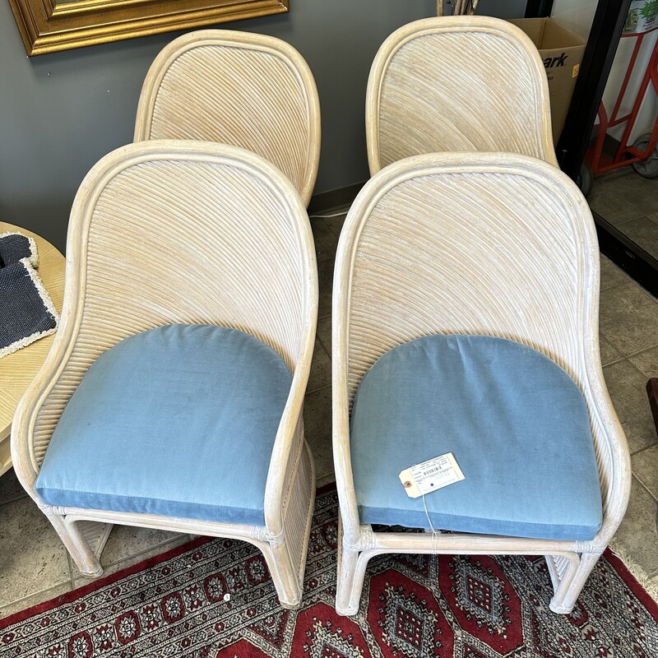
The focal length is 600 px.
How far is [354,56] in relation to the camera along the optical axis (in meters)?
2.08

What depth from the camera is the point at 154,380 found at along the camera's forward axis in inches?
50.2

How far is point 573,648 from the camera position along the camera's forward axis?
4.19ft

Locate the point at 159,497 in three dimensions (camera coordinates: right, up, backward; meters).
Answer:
(-0.32, -0.32, -1.12)

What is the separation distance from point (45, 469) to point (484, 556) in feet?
3.31

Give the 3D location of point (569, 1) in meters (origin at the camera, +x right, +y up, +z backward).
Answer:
(0.87, 1.19, -2.17)

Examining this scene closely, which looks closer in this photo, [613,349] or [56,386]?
[56,386]

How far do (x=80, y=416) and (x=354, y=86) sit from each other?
1.53 meters

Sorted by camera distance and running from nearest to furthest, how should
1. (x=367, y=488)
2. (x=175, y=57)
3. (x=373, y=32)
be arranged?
(x=367, y=488), (x=175, y=57), (x=373, y=32)

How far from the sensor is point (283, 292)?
126 centimetres

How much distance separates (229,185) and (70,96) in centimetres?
88

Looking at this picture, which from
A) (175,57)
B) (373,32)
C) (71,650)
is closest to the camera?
(71,650)

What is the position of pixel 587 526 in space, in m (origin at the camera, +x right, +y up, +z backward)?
(0.46, -0.36, -1.07)

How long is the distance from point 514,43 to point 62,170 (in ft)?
4.63

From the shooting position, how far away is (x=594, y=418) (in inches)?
46.1

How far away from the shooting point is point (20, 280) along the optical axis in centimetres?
152

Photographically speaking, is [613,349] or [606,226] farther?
[606,226]

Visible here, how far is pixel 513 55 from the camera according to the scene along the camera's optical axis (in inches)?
64.2

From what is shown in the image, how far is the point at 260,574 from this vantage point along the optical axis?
1.41 metres

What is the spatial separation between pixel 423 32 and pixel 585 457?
1.19m

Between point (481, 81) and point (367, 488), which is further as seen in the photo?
point (481, 81)

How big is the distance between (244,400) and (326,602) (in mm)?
520

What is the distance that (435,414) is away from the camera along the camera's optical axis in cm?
120
